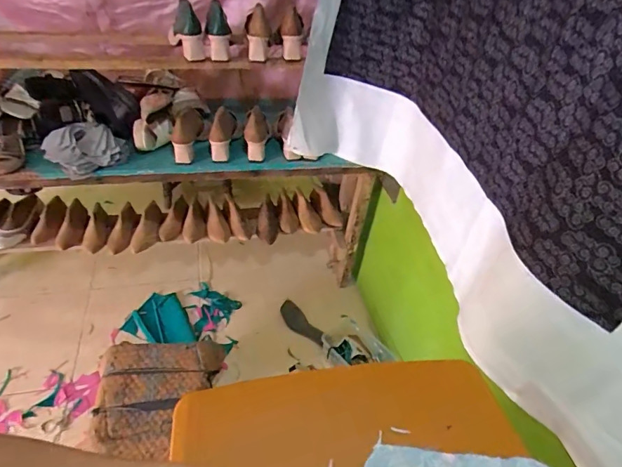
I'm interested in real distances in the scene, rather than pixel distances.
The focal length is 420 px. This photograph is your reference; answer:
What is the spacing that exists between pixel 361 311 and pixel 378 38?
3.122 feet

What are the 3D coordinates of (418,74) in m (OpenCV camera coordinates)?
(0.285, -0.420, 1.133)

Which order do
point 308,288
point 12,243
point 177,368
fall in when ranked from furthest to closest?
point 308,288
point 12,243
point 177,368

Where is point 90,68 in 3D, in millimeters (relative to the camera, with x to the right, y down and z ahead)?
(-581, -433, 1104)

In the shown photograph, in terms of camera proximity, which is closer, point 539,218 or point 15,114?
point 539,218

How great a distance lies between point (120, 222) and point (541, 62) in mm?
1392

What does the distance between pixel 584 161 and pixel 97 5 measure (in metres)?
1.260

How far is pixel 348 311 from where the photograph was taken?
5.389ft

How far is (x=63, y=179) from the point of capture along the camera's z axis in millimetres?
1094

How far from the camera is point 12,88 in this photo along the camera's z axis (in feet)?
3.810

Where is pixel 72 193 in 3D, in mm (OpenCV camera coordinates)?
(-817, -137, 1430)

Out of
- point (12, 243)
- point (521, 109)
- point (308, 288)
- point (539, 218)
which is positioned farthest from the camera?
point (308, 288)

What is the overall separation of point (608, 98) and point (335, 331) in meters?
1.094

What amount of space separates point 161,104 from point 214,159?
197 mm

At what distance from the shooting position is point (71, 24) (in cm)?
124.0

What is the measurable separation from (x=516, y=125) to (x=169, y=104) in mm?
870

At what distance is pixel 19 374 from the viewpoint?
1282mm

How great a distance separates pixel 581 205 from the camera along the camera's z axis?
22.10 inches

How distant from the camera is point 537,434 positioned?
71.4 centimetres

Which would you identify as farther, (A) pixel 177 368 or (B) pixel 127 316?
(B) pixel 127 316

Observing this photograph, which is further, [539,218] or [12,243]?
[12,243]

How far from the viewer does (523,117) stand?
0.703 m

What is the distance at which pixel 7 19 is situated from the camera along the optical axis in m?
1.207
